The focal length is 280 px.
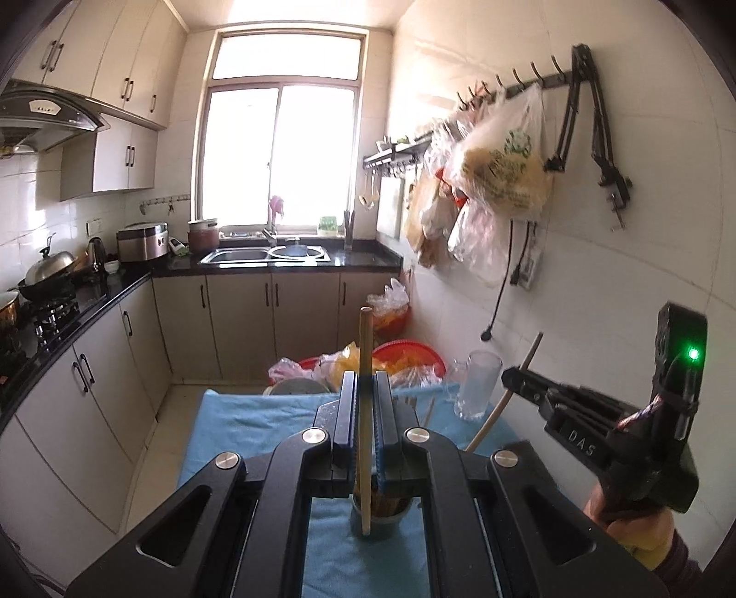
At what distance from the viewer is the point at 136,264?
1228 mm

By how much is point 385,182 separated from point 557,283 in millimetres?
1360

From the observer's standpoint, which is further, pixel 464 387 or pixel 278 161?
pixel 278 161

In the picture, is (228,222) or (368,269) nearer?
(368,269)

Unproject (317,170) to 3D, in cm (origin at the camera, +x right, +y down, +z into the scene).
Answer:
(-34.8, -97.2, 184.4)

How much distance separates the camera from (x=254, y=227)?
74.25 inches

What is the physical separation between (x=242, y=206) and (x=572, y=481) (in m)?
2.273

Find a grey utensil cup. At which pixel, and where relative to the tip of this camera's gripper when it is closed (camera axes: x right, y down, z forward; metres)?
(379, 520), offset (0.018, 0.236, 0.154)

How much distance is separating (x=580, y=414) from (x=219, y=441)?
574mm

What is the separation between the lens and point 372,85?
1577 mm

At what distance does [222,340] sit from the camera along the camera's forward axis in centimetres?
148.8

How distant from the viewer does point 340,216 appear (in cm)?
197.5

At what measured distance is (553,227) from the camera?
1.850 ft

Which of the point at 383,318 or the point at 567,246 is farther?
the point at 383,318

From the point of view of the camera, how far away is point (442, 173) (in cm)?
82.8

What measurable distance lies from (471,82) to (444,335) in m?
1.043

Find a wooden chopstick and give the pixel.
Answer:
(365, 349)

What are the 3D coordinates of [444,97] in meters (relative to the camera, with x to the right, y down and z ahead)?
(0.356, -0.944, 0.986)

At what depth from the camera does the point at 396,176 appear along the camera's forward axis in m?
1.538
